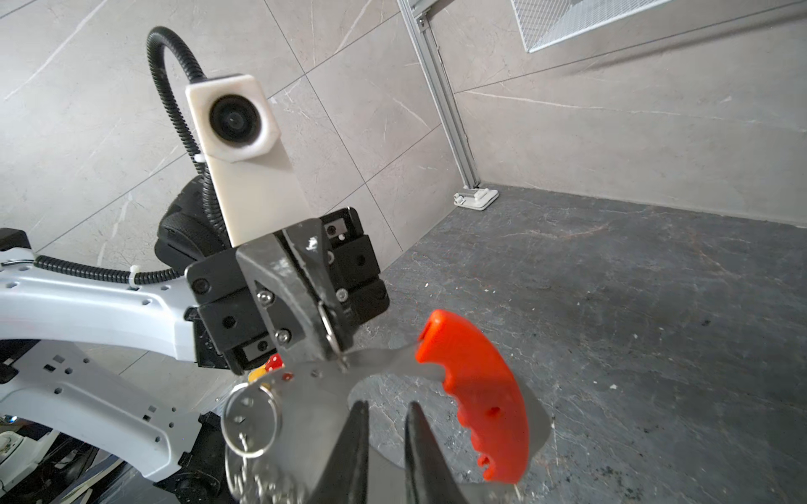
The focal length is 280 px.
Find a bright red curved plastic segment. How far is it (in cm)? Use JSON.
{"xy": [480, 380], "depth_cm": 9.9}
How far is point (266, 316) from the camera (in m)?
0.142
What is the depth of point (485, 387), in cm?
10.0
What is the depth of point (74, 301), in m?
0.230
